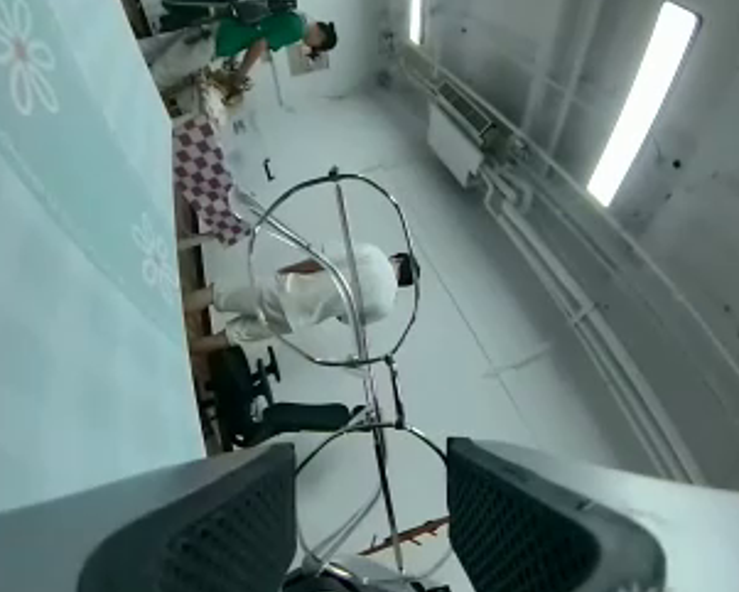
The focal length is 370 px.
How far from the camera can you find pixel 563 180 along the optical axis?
303.0cm

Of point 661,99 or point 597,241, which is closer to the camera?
point 661,99

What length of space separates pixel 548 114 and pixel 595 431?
2653 millimetres

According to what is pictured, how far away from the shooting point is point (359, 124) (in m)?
4.40

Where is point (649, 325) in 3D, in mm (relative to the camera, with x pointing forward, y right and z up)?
(2636, 2283, -277)

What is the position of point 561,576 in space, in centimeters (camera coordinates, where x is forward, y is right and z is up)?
(6.0, 3.7, -5.6)

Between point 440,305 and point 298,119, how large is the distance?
3.18m

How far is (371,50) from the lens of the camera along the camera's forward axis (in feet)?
14.19

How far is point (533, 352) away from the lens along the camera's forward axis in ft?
9.17

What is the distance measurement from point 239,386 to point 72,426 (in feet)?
5.56

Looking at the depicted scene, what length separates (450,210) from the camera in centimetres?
359.6

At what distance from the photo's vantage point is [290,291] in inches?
72.13

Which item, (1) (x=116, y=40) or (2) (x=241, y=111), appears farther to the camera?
(2) (x=241, y=111)

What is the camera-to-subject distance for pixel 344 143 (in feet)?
13.69

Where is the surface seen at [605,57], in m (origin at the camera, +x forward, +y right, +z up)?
(2.236, 1.829, 1.796)

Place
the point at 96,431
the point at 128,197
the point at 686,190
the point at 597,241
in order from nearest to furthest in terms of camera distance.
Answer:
the point at 96,431 < the point at 128,197 < the point at 686,190 < the point at 597,241

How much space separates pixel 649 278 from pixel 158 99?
10.828 ft

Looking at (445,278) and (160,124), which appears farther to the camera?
(445,278)

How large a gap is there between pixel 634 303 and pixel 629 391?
904 mm

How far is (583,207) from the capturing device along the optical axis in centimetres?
292.3

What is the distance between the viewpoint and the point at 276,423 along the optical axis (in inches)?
74.38

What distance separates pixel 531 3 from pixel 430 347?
3.08 meters

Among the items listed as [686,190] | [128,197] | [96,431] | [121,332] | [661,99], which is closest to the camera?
[96,431]
